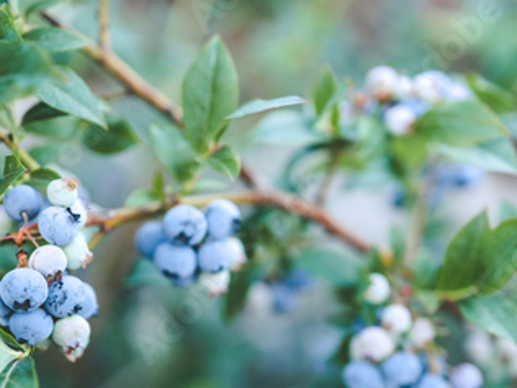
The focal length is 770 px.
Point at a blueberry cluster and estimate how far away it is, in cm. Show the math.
Location: (44, 270)
Edge pixels: (44, 339), (49, 184)
Apparent size = √((49 - 44)² + (339 - 184)²) = 155 px
Actual size ≈ 4.8 cm
Distance = focal length × actual size / apparent size = 770 × 4.8 / 155 = 23.8 cm
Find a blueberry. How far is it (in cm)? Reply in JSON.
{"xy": [23, 290], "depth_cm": 22.6}
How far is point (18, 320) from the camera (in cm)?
23.0
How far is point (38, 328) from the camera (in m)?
0.231
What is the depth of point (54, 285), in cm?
23.6
